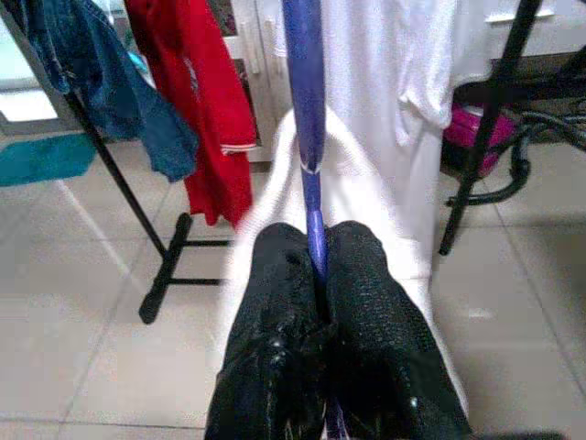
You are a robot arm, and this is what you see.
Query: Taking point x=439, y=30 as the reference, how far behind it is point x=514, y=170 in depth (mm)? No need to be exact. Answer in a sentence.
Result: Point x=514, y=170 sits 693 millimeters further back.
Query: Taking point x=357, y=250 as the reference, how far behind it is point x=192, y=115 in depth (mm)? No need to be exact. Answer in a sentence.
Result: Point x=192, y=115 sits 561 millimeters further back.
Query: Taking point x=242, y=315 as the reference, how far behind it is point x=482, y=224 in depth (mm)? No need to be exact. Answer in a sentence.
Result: Point x=482, y=224 sits 935 millimeters further back.
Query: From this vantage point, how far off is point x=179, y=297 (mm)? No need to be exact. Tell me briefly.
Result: About 975 millimeters.
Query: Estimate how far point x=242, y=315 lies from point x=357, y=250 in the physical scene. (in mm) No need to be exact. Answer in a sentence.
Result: That's roughly 26 millimeters.
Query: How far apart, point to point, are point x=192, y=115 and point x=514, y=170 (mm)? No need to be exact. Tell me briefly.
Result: approx 994 millimeters
